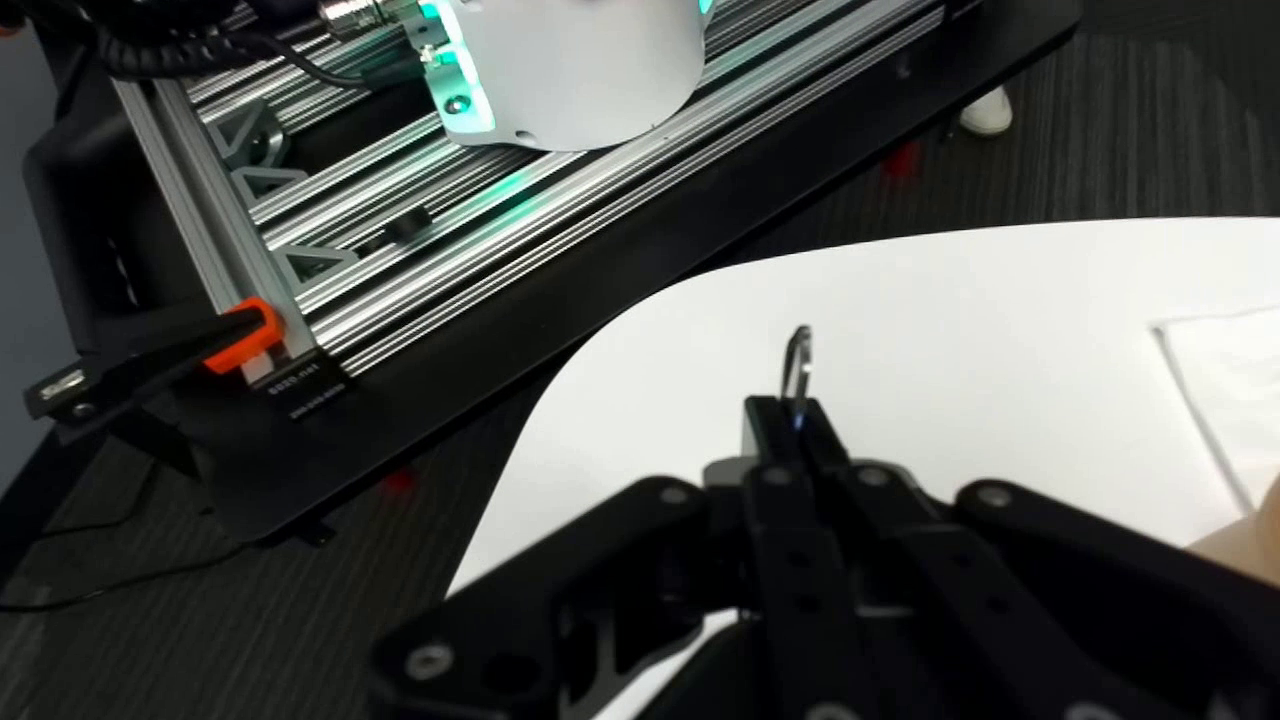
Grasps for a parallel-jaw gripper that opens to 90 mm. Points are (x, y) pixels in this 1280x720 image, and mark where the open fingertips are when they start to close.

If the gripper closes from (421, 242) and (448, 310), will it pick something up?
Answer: No

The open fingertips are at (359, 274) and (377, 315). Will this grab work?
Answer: No

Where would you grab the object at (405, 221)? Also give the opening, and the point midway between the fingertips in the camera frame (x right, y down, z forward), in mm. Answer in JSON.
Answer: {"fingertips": [[366, 238], [464, 241]], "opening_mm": 54, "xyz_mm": [-120, -64, 383]}

